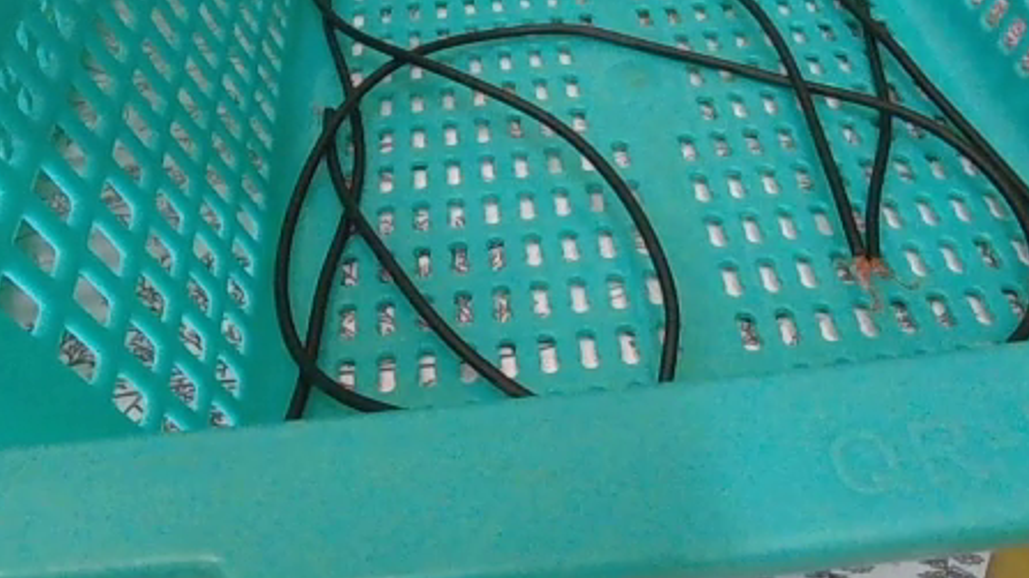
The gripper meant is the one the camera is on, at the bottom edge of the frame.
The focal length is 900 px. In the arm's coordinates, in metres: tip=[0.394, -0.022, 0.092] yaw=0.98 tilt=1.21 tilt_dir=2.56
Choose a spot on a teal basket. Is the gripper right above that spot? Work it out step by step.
Teal basket: pixel (56, 81)
Going straight down, the gripper lands at: (538, 572)
Offset right in the image: about -0.077 m
Offset up in the image: about 0.079 m
Image right, in the arm's axes = (cos(yaw), sin(yaw)) = (cos(0.98), sin(0.98)) = (0.557, 0.830)
Image up, in the arm's axes = (-sin(yaw), cos(yaw)) = (-0.830, 0.557)
Move = offset right * image right + offset up * image up = -0.077 * (0.557, 0.830) + 0.079 * (-0.830, 0.557) = (-0.108, -0.020) m
Goal = tip + move = (0.394, -0.022) + (-0.108, -0.020) = (0.286, -0.042) m
Length of the move = sqrt((-0.108)^2 + (-0.020)^2) = 0.110 m
Lined up (within 0.02 m)? 0.110 >= 0.02, so no
